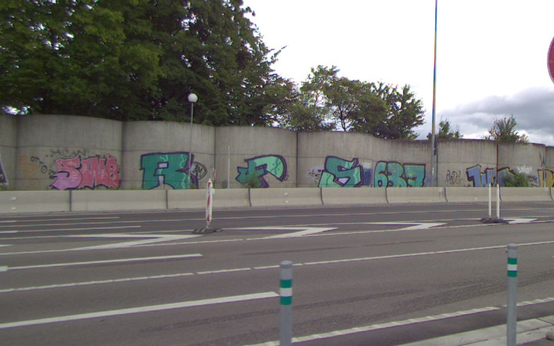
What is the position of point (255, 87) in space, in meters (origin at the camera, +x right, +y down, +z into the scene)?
(-1.22, -5.02, 31.03)

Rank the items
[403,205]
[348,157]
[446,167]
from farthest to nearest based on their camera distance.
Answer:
[446,167] > [348,157] > [403,205]

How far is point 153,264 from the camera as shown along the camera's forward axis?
8.35 metres

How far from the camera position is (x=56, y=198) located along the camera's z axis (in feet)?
66.0

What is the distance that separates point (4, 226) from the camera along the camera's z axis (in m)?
14.3

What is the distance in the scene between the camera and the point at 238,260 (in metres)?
8.58

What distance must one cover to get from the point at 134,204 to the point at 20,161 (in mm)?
8841

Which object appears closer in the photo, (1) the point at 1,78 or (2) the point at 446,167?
(1) the point at 1,78

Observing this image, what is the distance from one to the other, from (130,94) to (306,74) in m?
9.88

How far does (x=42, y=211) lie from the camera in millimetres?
19235

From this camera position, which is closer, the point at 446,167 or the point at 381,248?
the point at 381,248

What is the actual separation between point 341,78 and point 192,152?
9.99 m

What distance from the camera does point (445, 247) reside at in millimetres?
9917

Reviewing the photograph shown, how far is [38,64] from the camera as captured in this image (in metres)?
24.3

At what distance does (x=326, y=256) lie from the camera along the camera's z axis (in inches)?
355

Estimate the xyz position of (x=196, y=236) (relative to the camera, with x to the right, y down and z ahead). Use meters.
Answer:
(-1.80, 1.42, 11.86)

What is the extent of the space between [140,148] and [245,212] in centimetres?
1072

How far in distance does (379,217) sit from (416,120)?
23690 mm

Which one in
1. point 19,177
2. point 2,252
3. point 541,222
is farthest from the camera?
point 19,177

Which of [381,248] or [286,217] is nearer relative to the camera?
[381,248]

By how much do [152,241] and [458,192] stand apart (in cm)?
1929

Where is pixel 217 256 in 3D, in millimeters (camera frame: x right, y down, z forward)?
(-1037, 1439, 9166)

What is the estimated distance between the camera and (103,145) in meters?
26.9
